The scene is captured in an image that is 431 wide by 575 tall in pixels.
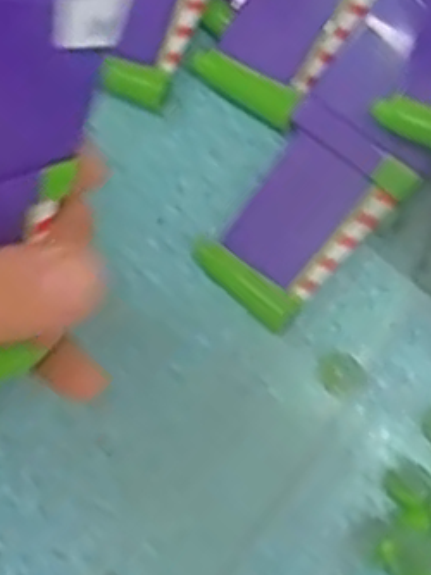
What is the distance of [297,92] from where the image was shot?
1.081ft

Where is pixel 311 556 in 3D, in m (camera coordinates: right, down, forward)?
(0.029, 0.081, 0.319)

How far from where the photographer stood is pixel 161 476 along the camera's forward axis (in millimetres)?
329

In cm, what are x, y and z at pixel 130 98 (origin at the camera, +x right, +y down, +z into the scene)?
(-2.8, -6.2, 34.3)

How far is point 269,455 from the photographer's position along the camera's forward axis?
0.325m

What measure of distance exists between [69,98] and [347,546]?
0.524 feet

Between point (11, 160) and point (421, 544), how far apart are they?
16.4cm

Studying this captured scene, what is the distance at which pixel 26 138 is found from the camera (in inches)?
9.51

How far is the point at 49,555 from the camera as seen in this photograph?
1.077ft

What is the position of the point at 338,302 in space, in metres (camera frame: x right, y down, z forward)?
(0.039, 0.005, 0.327)

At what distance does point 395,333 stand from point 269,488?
0.061m

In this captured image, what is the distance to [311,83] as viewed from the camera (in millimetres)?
329

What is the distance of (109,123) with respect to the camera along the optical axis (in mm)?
344

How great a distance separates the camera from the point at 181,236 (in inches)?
13.27

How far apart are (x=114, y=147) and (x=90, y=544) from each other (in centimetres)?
12.5

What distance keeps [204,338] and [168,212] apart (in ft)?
0.140

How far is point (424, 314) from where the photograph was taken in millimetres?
326

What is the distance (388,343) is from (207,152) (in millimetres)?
87
